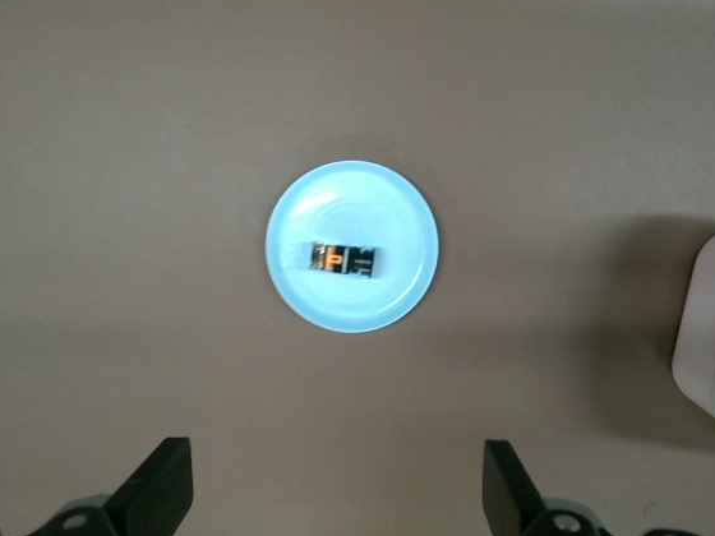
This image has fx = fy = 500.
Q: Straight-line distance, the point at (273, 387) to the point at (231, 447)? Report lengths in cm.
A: 9.2 cm.
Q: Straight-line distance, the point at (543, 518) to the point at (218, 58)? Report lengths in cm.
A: 55.2 cm.
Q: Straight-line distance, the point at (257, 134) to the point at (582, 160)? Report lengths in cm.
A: 35.3 cm.
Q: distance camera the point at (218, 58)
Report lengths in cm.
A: 54.1 cm.
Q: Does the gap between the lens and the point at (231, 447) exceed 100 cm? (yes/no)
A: No.
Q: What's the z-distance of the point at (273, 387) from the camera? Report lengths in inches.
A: 22.6 in.
